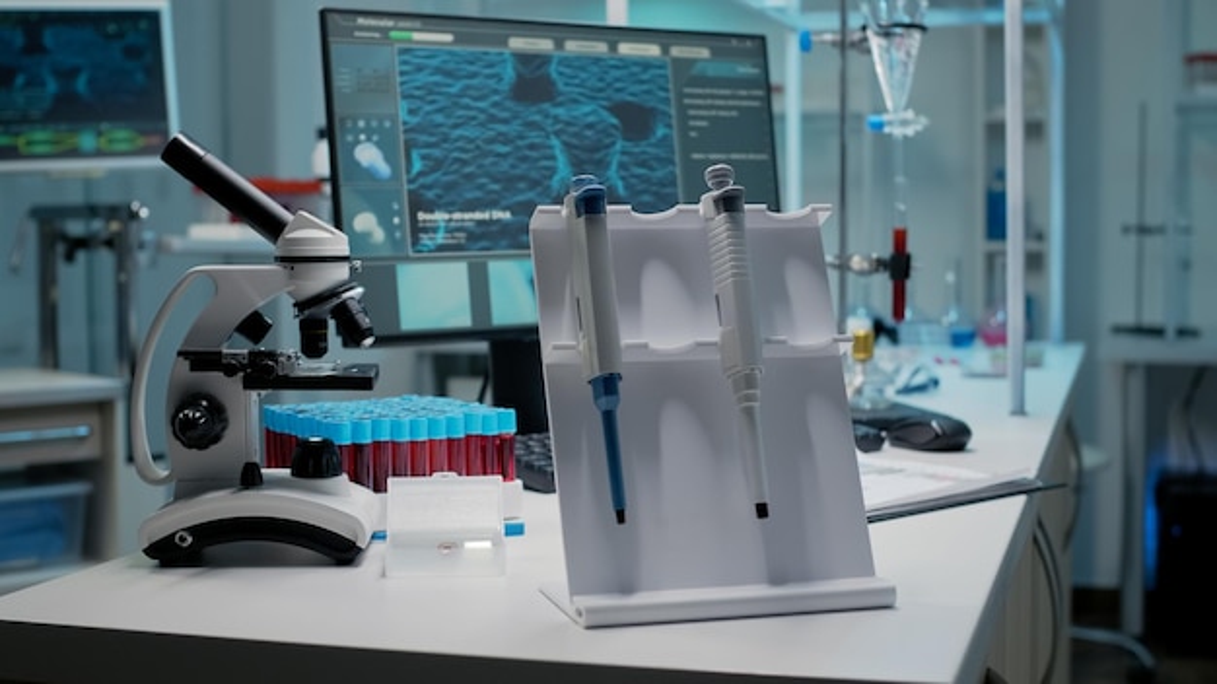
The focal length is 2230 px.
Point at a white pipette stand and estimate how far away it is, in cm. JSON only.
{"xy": [698, 432], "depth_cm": 178.1}
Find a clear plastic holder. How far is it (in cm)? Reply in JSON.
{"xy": [444, 527], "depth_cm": 184.5}
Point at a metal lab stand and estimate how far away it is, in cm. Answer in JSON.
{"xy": [96, 238], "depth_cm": 485.5}
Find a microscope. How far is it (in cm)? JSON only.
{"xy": [243, 379], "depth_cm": 190.5}
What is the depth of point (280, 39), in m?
6.314
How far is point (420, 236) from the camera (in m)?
2.283
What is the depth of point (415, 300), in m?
2.258
